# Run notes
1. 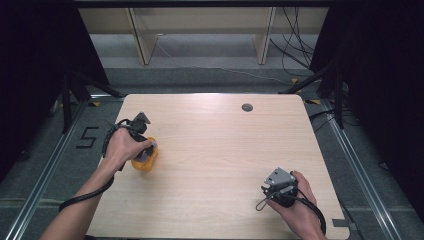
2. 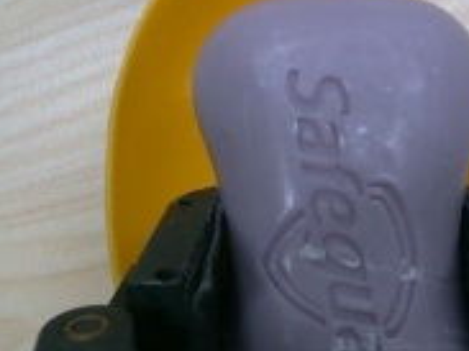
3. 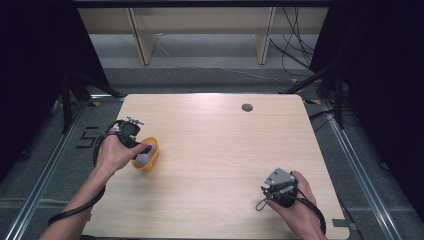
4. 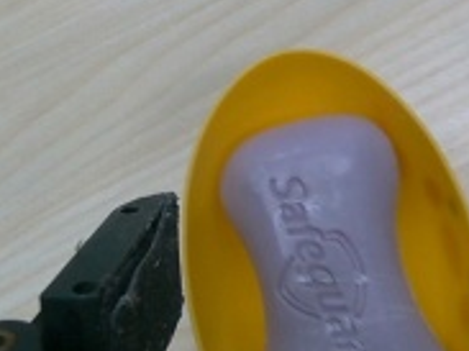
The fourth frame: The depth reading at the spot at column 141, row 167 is 21.9 cm.
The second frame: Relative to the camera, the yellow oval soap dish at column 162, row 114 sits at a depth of 12.3 cm.
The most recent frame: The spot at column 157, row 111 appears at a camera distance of 22.3 cm.
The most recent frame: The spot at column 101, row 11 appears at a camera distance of 23.8 cm.
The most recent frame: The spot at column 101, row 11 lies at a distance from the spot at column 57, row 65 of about 2.8 cm.
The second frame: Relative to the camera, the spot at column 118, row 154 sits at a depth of 11.6 cm.
